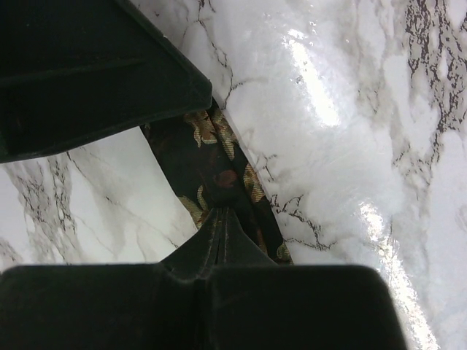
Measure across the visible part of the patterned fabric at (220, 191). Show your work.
Actual size ≈ 4.2 cm
Edges: (188, 209), (255, 173)
Size in the image = sqrt((255 - 188)^2 + (209 - 173)^2) = 76 px
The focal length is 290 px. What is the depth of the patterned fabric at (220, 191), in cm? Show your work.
Distance from the camera = focal length * actual size / size in the image = 290 * 4.2 / 76 = 16.0 cm
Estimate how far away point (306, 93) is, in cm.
14.0
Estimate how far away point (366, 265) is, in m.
0.141
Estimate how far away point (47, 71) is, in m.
0.080
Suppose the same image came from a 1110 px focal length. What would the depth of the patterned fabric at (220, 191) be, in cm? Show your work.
Distance from the camera = focal length * actual size / size in the image = 1110 * 4.2 / 76 = 61.3 cm
